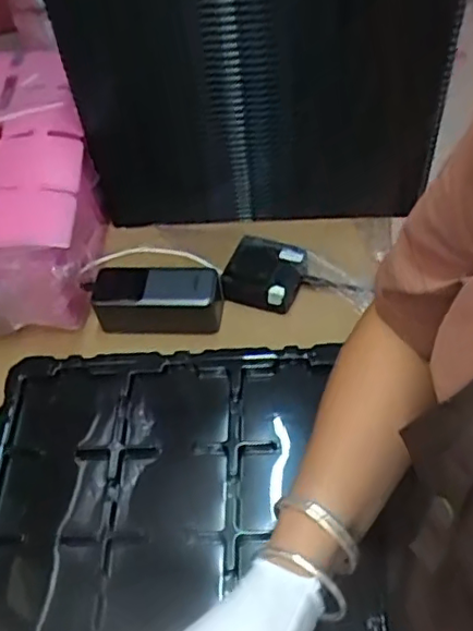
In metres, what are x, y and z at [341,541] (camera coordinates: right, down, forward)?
(0.064, 0.138, 0.379)

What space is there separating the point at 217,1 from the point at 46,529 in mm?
558

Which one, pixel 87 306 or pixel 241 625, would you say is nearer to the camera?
pixel 241 625

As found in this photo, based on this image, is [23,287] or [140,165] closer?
[23,287]

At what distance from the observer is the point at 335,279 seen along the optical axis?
72.2 centimetres

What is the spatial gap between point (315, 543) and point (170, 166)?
54.2 centimetres

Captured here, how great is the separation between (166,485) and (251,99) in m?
0.424

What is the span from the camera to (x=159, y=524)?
51.7 cm

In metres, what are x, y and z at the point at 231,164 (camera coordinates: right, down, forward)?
(-0.005, -0.176, 0.809)

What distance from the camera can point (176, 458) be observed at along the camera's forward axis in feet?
1.812

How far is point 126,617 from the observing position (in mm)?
471

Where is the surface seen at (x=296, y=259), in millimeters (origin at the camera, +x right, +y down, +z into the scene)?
(67, -58, 728)

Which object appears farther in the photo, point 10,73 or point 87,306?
point 10,73

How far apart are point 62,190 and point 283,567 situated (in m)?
0.489

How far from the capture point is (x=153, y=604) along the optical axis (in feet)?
1.570

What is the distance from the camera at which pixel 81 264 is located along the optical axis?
0.782m

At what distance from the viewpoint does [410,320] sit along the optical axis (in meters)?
0.410

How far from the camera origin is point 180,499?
0.530 metres

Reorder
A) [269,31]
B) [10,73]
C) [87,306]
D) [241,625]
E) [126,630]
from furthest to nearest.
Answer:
[10,73] → [87,306] → [269,31] → [126,630] → [241,625]

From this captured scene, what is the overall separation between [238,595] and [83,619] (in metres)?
0.175

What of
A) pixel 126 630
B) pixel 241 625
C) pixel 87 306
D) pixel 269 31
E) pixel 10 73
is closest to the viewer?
pixel 241 625

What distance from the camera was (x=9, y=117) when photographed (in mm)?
766

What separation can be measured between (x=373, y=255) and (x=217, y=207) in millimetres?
209
